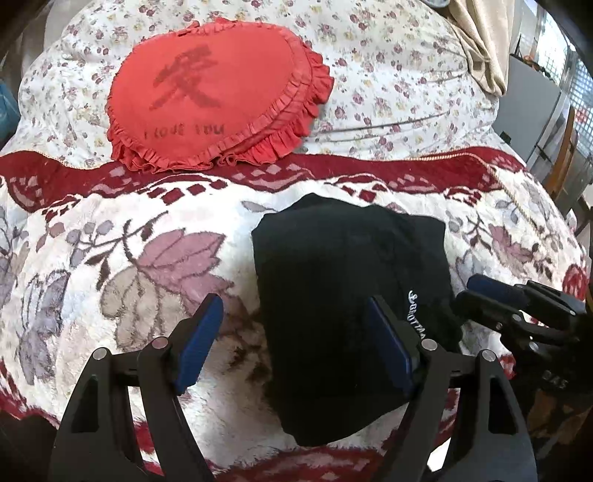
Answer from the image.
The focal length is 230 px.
**Question:** please estimate depth for point <213, 260>
Don't use digits.
**Answer:** twenty centimetres

**Question:** What's nearer the camera in this picture, point <121, 271> or point <213, 72>?
**Answer:** point <121, 271>

**Question:** Straight-line distance, point <439, 352> to point <121, 271>? Don't use digits.
**Answer:** twenty-five centimetres

**Question:** Give me the range from the camera to point <274, 255>. Don't use digits.
**Answer:** seventeen centimetres

